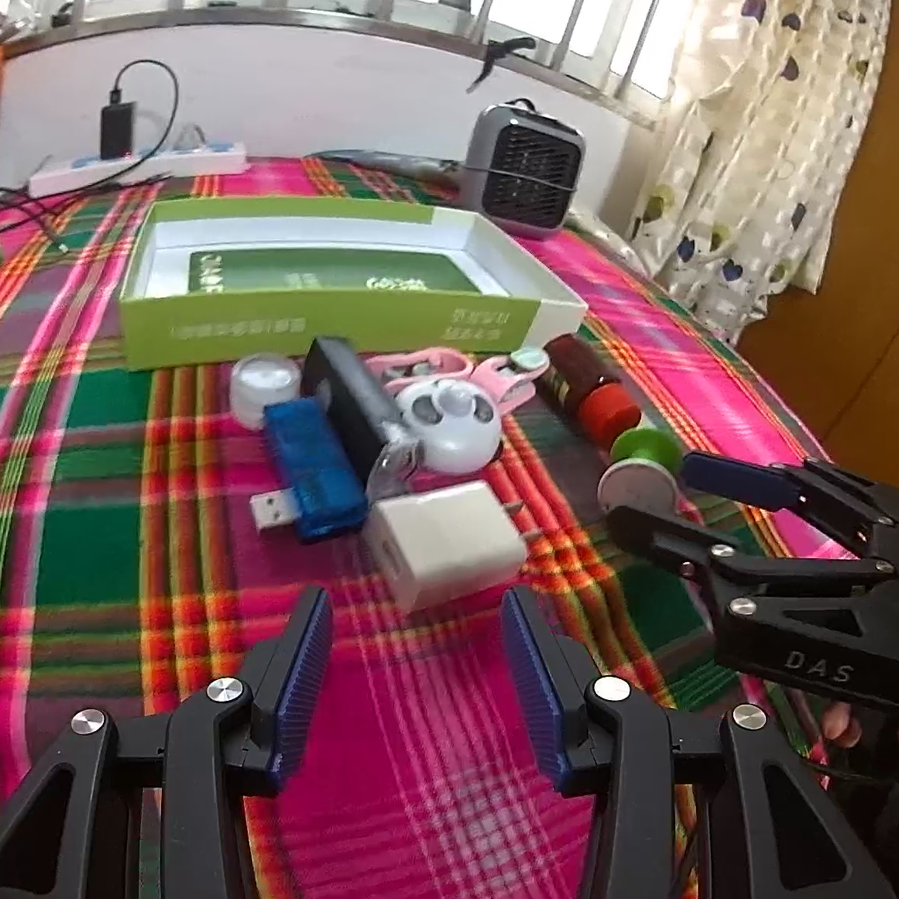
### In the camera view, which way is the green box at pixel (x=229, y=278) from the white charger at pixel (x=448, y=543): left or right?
left

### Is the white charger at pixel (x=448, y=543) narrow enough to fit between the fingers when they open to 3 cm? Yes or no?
no

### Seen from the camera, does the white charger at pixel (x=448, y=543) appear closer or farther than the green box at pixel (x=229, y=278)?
closer

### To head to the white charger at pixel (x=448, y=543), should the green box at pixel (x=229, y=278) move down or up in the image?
down

